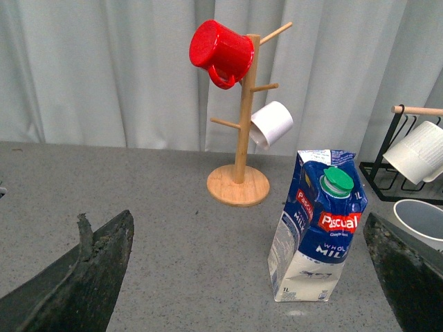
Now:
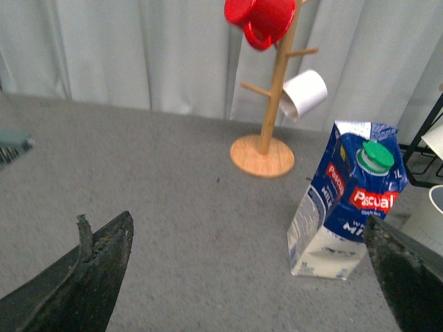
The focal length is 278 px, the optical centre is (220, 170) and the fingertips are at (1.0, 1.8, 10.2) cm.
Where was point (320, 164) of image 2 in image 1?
[290, 191]
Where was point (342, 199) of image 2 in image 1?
[312, 223]
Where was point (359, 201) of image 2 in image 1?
[327, 224]
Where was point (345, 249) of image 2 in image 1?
[321, 271]
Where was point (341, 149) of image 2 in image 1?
[306, 176]
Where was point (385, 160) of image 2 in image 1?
[345, 183]
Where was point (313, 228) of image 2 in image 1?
[290, 253]
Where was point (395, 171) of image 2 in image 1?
[356, 193]
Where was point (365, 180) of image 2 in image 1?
[329, 204]
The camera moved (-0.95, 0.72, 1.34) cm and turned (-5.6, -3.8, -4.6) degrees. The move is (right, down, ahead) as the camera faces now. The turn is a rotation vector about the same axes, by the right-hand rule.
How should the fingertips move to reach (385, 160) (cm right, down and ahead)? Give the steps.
Same point in image 1: (345, 183)
Lens distortion: small
Corrected for the turn = (345, 183) rotated by (5.6, 3.8, 4.6) degrees = (367, 167)
Disparity in x = 367 - 385 = -18 px
Pixels from centre = 367 - 220 = 147 px
Depth = (focal length · move right - pixels from centre · move ahead) / disparity = (278 · (-0.95) - 147 · 1.34) / (-18) = (-264.1 - 196.98) / (-18) = -461.08 / (-18) = 25.6 cm
Right of the camera = (x - centre x) · depth / focal length = (385 - 220) · 25.6 / 278 = 15.2 cm
Down from the camera = (y - centre y) · depth / focal length = (160 - 170) · 25.6 / 278 = -0.9 cm
From the fingertips = (right, down, depth) - fingertips = (15.2, -0.9, 25.6) - (1.0, 1.8, 10.2) = (14.2, -2.7, 15.4) cm
Between the fingers? no
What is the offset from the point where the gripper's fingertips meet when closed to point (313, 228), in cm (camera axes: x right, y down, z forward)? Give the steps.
Same point in image 1: (290, 253)
Lens distortion: small
Corrected for the turn = (290, 253) rotated by (5.6, 3.8, 4.6) degrees = (302, 231)
Disparity in x = 302 - 313 = -11 px
Pixels from centre = 302 - 220 = 82 px
Depth = (focal length · move right - pixels from centre · move ahead) / disparity = (278 · (-0.95) - 82 · 1.34) / (-11) = (-264.1 - 109.88) / (-11) = -373.98 / (-11) = 34.0 cm
Right of the camera = (x - centre x) · depth / focal length = (313 - 220) · 34.0 / 278 = 11.4 cm
Down from the camera = (y - centre y) · depth / focal length = (228 - 170) · 34.0 / 278 = 7.1 cm
From the fingertips = (right, down, depth) - fingertips = (11.4, 7.1, 34.0) - (1.0, 1.8, 10.2) = (10.4, 5.3, 23.8) cm
Between the fingers? no
